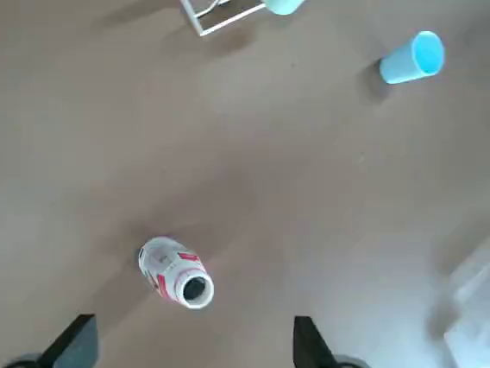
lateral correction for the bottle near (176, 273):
left: 3.6 cm
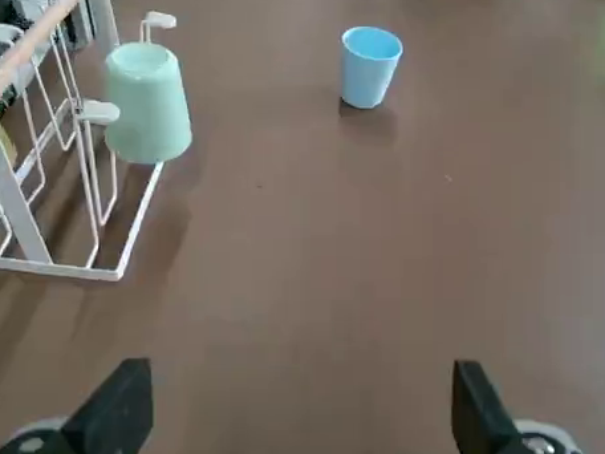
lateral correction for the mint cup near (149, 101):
left: 14.5 cm
